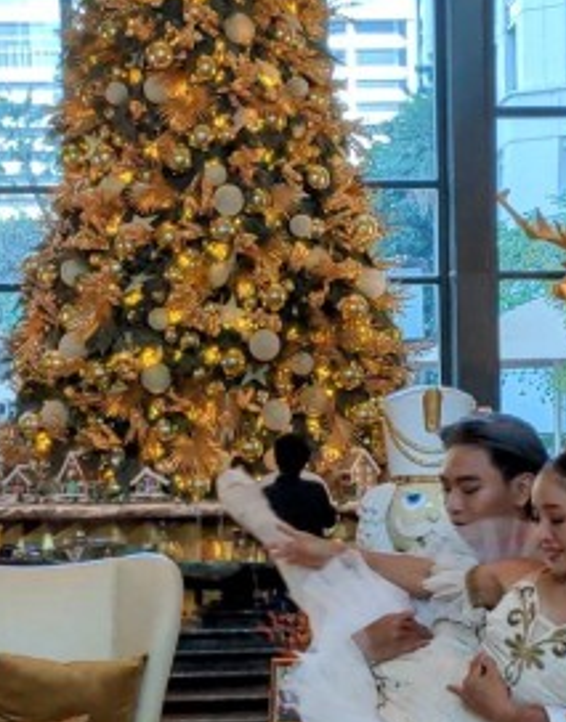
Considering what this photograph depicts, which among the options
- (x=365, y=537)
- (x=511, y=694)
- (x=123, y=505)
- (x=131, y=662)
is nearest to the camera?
(x=511, y=694)

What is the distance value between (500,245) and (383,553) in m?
12.2

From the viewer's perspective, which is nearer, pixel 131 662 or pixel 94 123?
pixel 131 662

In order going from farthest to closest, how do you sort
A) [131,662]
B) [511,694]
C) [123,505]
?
[123,505] → [131,662] → [511,694]

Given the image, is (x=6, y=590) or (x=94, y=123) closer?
(x=6, y=590)

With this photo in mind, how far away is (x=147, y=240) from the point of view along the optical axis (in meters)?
10.9

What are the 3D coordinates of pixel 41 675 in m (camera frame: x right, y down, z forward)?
(-0.78, 1.01, 6.25)

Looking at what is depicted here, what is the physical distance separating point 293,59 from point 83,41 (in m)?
1.21

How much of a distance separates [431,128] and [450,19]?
85cm

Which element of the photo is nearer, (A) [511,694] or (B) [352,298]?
(A) [511,694]

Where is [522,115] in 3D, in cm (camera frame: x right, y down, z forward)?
(187, -191, 1558)

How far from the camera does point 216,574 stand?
32.1 ft

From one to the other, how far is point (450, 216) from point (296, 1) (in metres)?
4.55

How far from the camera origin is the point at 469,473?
3.31m

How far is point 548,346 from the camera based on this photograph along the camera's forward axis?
51.0ft

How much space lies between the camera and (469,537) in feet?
11.0

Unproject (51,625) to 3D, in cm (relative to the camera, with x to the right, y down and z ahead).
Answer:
(-78, 89, 654)

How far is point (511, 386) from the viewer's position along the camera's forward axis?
15.6 m

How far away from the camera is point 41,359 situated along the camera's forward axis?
35.8 ft

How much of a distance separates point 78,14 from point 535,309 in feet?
17.8

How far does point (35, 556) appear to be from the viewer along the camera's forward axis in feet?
30.8

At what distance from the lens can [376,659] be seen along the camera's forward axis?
11.0 ft

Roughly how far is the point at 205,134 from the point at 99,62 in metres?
0.82
